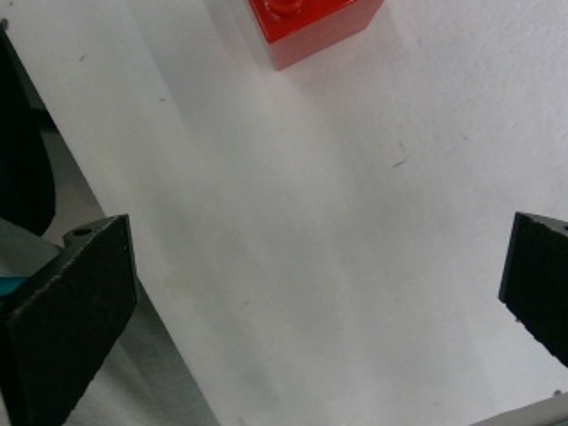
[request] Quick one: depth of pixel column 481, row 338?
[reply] 5.7 in
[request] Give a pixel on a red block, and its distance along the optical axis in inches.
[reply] column 315, row 27, 3.6 in
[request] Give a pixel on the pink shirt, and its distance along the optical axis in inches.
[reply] not in the image
